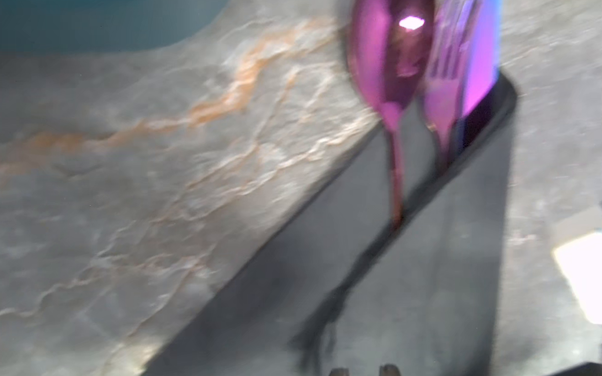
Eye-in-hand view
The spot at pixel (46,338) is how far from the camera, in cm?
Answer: 11.3 centimeters
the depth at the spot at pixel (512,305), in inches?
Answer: 6.4 inches
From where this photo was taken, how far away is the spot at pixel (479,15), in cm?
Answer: 13.5 centimeters
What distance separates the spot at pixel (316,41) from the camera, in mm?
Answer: 128 millimeters
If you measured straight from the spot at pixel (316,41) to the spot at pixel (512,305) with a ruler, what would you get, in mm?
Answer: 173 millimeters
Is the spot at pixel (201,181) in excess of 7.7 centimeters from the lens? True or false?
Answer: true
